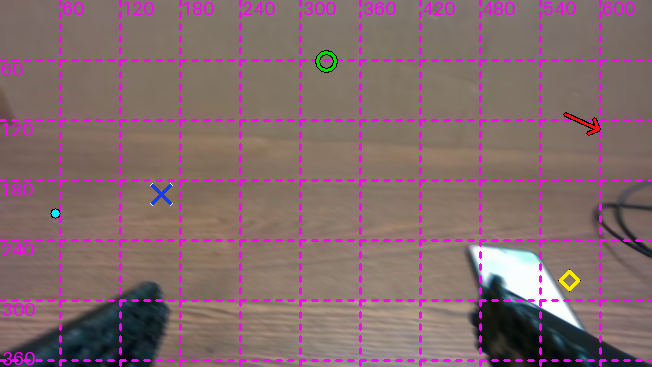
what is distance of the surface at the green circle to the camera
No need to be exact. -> Its depth is about 0.56 metres.
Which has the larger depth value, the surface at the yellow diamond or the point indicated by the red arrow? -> the point indicated by the red arrow
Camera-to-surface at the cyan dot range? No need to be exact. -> I'd estimate 0.38 metres.
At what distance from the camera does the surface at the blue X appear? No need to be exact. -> 0.43 metres or so.
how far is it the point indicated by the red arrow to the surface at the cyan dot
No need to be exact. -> About 0.90 metres.
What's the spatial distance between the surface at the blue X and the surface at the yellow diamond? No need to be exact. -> That's roughly 0.49 metres.
